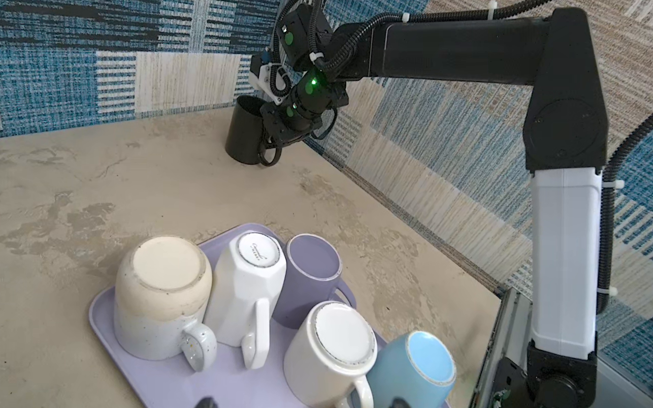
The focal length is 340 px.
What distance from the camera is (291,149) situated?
78.5 centimetres

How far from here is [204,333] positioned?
0.319 m

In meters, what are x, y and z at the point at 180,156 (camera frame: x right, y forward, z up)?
(-0.266, 0.605, 0.079)

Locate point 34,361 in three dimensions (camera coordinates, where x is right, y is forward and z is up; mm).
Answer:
(-272, 294, -138)

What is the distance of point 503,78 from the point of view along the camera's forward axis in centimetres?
37.0

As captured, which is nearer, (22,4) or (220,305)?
(220,305)

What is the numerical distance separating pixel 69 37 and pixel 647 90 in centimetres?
86.9

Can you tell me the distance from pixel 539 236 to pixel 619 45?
1.223ft

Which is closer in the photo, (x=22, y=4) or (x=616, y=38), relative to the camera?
(x=22, y=4)

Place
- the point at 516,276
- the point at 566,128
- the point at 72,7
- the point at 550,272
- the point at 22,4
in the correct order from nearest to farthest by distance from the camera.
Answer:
1. the point at 566,128
2. the point at 550,272
3. the point at 22,4
4. the point at 72,7
5. the point at 516,276

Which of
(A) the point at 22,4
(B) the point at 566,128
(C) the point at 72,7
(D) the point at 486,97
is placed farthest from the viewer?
(D) the point at 486,97

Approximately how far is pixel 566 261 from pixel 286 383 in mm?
320

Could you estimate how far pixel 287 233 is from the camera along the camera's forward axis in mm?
568

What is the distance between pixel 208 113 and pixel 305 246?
0.472m

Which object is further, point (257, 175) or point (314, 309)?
point (257, 175)

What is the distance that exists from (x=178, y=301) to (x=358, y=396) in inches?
7.87

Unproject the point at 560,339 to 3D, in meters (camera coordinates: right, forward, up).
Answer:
(0.250, 0.376, -0.137)

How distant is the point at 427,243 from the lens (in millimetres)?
720

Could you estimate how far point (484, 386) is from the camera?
490 mm

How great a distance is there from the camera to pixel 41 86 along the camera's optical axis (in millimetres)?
511

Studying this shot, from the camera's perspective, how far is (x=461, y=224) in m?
0.746

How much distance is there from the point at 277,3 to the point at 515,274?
2.505 ft

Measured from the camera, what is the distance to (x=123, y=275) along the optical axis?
29.7cm
